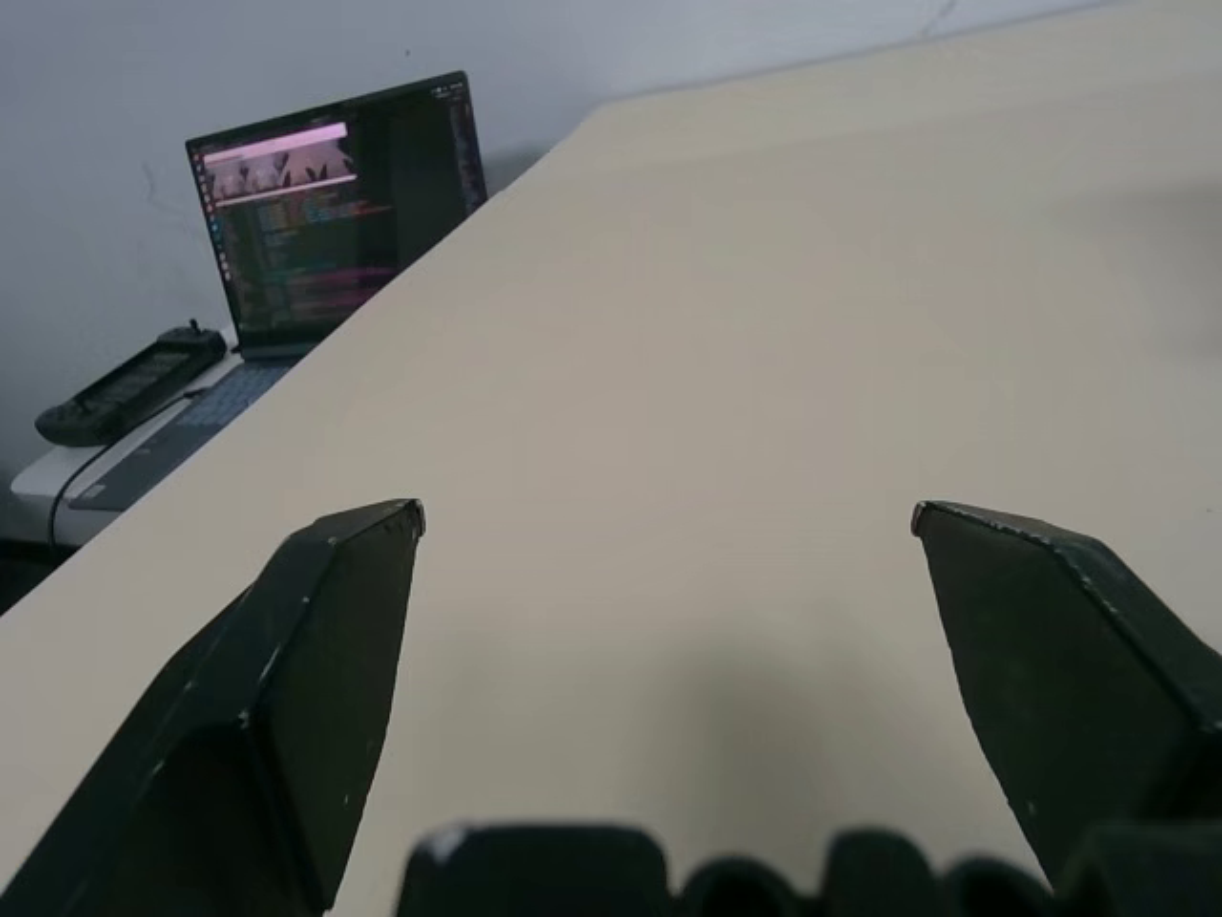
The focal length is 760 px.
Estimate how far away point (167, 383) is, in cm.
76.2
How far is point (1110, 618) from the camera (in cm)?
6.7
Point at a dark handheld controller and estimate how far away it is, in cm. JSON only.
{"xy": [136, 381], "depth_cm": 76.3}
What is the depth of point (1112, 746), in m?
0.067
